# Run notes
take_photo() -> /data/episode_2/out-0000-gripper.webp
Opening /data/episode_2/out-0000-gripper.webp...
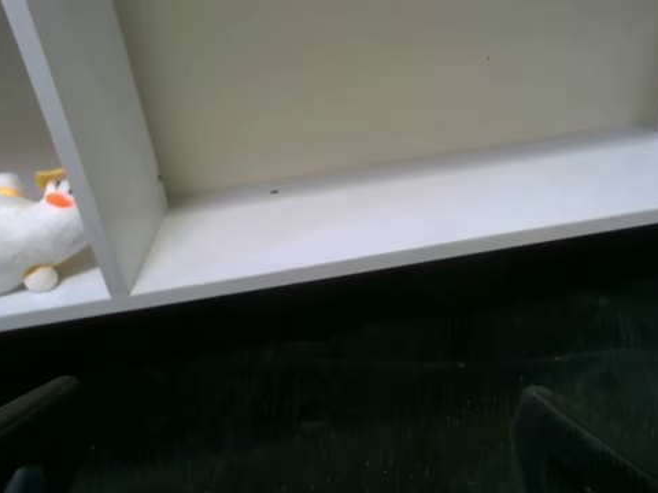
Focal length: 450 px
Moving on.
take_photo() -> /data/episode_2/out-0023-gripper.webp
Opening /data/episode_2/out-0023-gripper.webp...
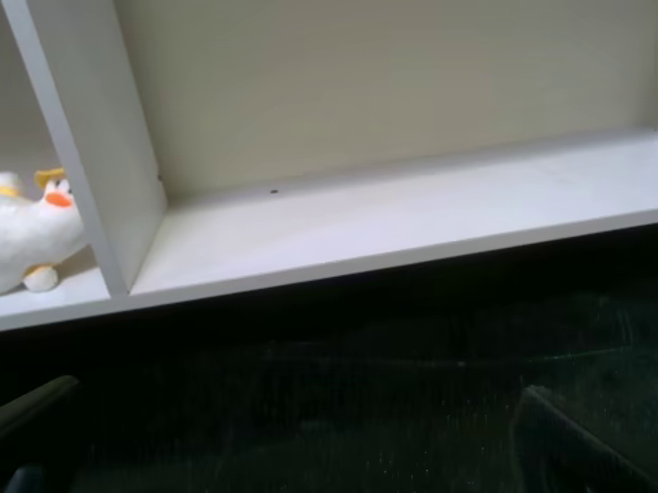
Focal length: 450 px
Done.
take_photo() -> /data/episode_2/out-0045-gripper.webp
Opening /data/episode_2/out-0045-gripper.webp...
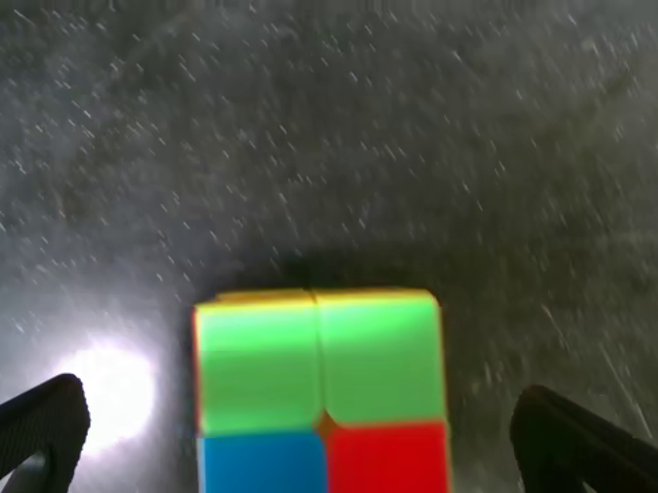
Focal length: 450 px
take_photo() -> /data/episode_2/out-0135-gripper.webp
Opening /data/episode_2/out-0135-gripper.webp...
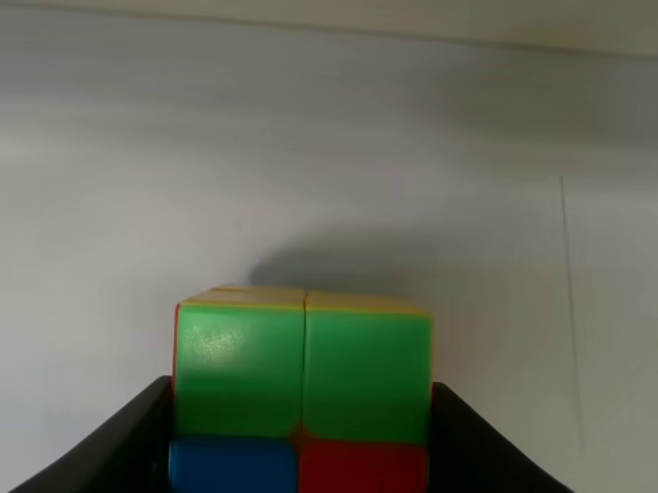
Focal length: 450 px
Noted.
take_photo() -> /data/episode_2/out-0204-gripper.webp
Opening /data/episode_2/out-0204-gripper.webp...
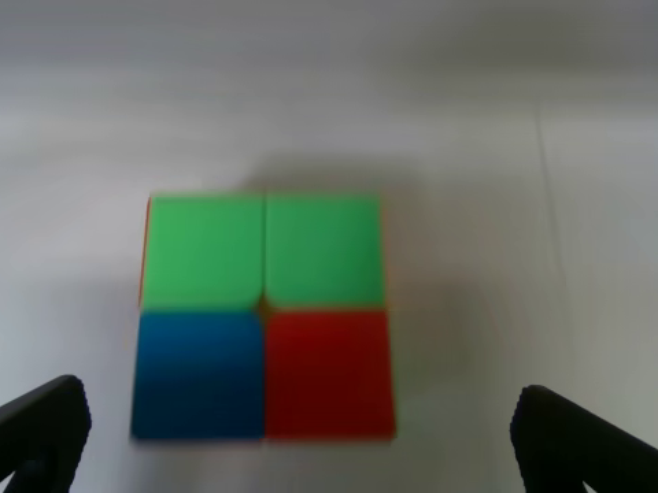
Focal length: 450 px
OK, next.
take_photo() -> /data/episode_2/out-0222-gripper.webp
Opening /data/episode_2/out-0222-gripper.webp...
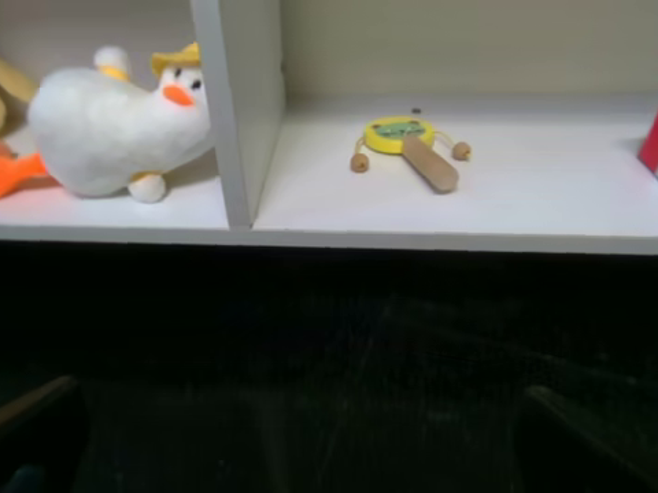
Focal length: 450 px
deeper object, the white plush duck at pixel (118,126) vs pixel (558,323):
pixel (558,323)
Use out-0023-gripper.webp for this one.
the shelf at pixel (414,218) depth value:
35.3 cm
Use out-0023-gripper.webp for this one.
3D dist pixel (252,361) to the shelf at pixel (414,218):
16.7 cm
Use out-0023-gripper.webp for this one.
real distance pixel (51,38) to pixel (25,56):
2.2 cm
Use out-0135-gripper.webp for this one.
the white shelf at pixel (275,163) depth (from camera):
18.4 cm
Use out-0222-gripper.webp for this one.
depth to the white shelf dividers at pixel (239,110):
21.9 cm
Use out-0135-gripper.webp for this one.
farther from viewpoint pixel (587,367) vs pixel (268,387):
pixel (587,367)
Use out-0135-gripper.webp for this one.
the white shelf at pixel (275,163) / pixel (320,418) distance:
12.1 cm
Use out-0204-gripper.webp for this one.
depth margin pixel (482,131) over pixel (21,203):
2.8 cm
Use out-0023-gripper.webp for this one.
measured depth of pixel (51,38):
24.2 cm
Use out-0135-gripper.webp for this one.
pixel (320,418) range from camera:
8.6 cm
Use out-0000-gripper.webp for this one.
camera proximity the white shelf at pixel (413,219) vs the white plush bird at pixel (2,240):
the white plush bird
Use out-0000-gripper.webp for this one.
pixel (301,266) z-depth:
30.6 cm
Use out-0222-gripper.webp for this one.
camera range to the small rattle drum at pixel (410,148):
29.4 cm
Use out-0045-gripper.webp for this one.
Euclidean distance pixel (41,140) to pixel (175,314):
6.8 cm
